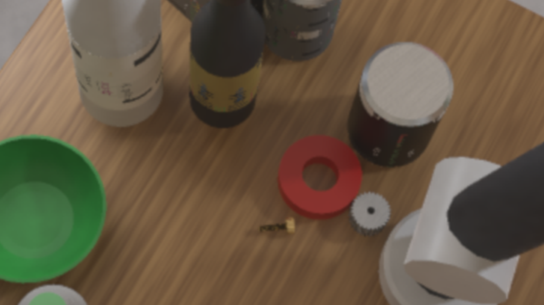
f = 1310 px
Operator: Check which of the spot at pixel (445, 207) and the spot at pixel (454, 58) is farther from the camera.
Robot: The spot at pixel (454, 58).
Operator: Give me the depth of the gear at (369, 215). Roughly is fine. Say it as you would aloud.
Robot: One hundred twelve centimetres.
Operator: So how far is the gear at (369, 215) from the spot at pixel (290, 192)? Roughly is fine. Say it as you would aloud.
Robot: Seven centimetres.
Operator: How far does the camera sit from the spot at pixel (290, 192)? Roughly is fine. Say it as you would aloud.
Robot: One hundred twelve centimetres.
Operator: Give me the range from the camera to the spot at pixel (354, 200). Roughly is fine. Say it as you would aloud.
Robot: One hundred fourteen centimetres.
